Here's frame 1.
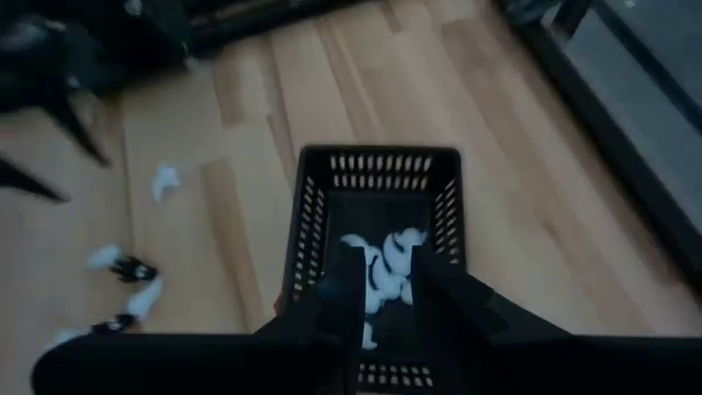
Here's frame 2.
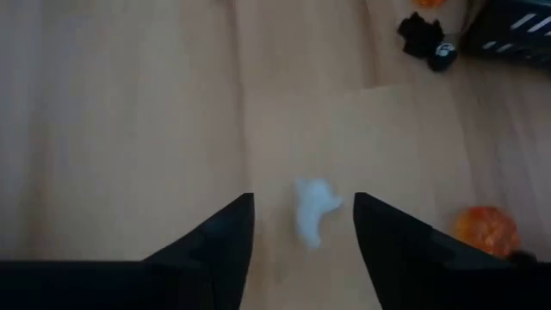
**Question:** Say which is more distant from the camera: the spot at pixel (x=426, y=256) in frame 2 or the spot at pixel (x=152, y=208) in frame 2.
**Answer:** the spot at pixel (x=152, y=208) in frame 2

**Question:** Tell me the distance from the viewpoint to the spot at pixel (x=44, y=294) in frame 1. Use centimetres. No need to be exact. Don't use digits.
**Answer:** twenty-nine centimetres

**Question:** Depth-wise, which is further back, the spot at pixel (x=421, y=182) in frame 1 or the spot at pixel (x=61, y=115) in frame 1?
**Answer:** the spot at pixel (x=421, y=182) in frame 1

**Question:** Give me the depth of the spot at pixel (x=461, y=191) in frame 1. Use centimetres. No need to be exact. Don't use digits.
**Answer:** twenty-three centimetres

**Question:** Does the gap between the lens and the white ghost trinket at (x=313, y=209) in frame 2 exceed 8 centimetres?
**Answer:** yes

